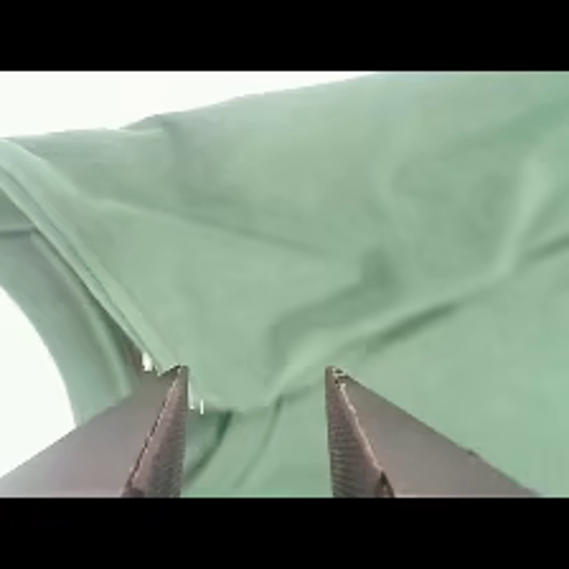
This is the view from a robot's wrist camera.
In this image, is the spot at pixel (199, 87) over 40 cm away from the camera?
No.
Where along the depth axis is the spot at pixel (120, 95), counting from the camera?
Approx. 23 cm.
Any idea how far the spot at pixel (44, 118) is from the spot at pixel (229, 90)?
Approx. 7 cm.
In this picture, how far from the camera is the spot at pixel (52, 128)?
Approx. 23 cm.
